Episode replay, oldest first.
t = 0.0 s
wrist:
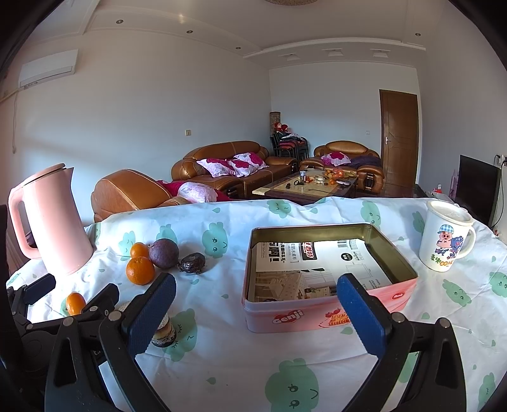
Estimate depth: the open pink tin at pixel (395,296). About 0.155 metres.
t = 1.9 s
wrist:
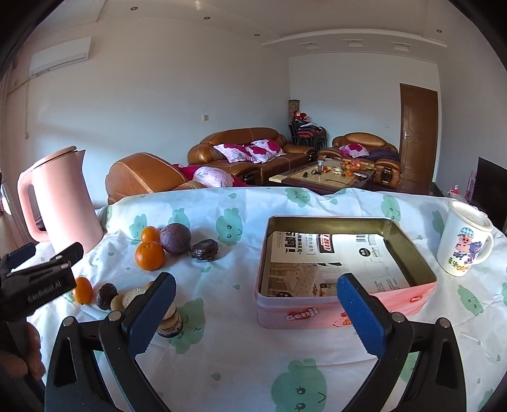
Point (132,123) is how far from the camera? About 1.758 metres.
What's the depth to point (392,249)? About 0.244 metres.
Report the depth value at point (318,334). About 0.157 metres.
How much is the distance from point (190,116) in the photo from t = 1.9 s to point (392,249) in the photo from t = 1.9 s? About 2.810 metres.
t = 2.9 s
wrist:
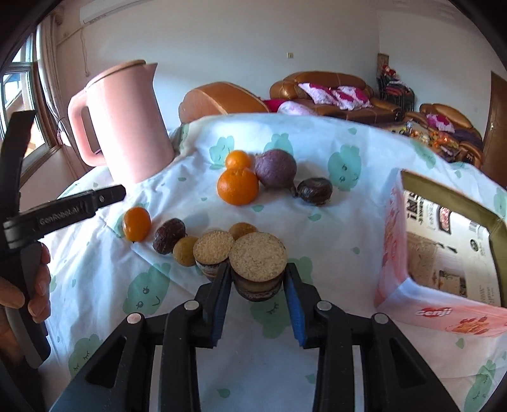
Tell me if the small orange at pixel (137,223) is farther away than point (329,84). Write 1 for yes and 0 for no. 0
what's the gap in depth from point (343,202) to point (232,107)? About 0.779 metres.
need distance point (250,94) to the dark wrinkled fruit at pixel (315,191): About 1.122 metres.
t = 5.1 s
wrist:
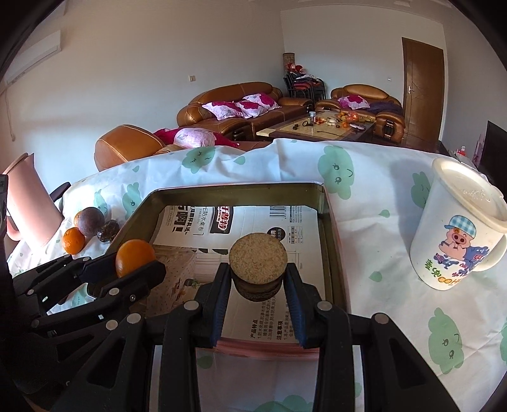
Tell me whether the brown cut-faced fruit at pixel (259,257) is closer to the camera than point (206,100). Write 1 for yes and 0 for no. 1
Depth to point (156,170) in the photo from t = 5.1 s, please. About 0.243 metres.
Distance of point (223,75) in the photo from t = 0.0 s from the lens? About 2.839 metres.
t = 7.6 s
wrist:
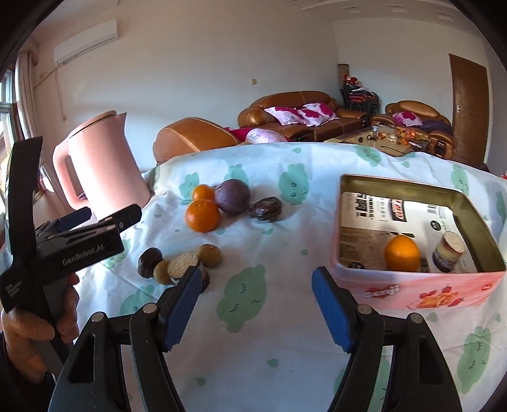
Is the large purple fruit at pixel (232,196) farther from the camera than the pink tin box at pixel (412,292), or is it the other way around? The large purple fruit.
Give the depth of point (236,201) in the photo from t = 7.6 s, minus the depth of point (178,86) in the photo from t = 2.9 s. -1.412 metres.
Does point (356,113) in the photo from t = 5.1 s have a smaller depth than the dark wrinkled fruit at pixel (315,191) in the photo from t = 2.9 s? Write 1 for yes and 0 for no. 0
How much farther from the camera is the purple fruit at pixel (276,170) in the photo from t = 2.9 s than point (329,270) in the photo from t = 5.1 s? 0.048 metres.
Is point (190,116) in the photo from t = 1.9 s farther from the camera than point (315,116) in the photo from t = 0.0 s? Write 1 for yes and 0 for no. 0
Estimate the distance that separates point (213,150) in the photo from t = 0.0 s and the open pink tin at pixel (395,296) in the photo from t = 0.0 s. About 2.965 metres.
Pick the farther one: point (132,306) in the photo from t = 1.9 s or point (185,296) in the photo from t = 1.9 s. Point (185,296) in the photo from t = 1.9 s.
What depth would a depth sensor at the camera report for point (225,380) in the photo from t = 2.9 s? About 0.092 metres.
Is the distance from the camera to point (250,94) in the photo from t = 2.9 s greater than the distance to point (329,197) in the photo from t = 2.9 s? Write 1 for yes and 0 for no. 1
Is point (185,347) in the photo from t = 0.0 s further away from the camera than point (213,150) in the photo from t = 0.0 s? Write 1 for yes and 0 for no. 0
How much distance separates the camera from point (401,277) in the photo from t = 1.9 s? About 0.196 metres.
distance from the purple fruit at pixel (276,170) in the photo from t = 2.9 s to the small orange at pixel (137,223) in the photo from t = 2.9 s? About 0.160 metres.
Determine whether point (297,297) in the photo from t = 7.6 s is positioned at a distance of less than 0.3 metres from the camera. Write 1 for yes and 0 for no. 1
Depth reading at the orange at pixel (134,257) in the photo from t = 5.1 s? About 0.120 metres.
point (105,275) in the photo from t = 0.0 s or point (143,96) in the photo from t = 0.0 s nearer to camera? Point (105,275) in the photo from t = 0.0 s.
